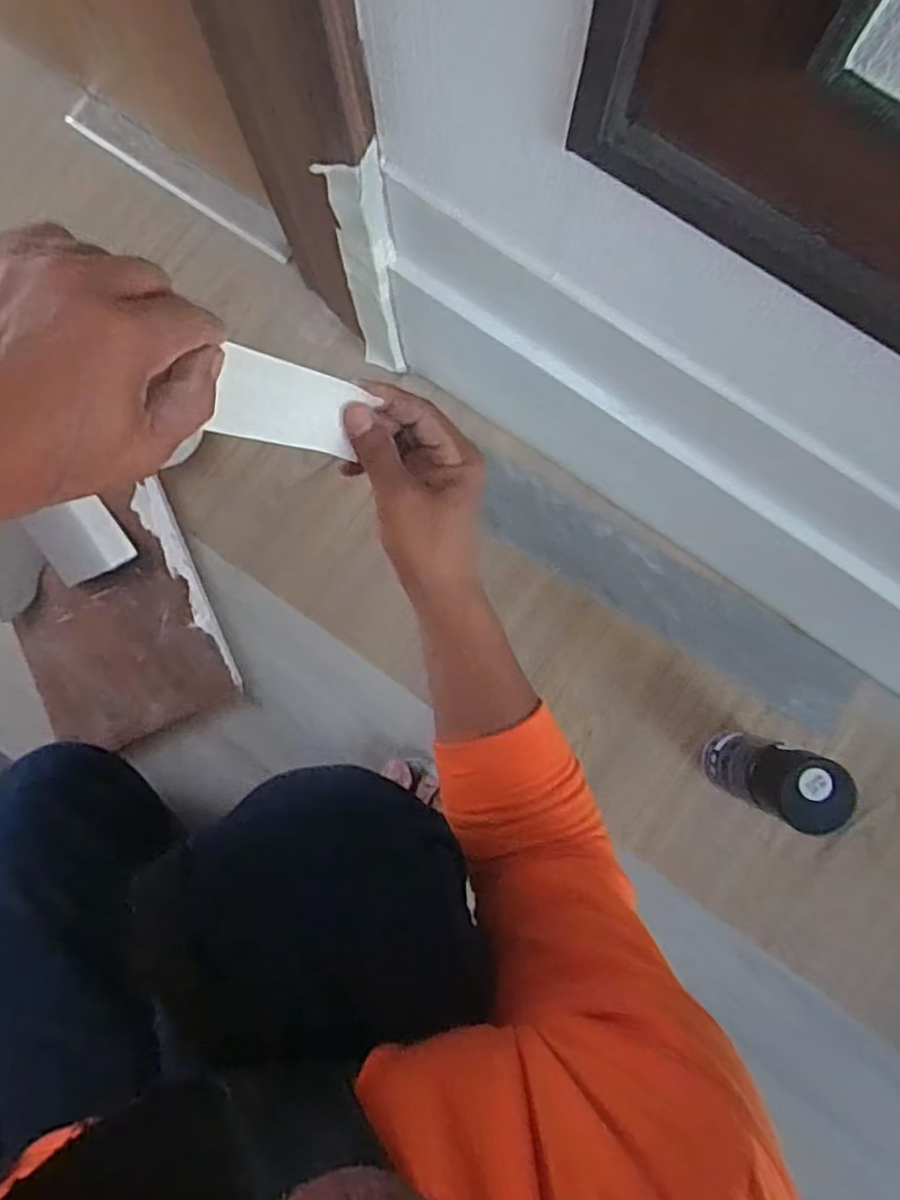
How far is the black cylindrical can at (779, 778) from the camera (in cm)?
61.1
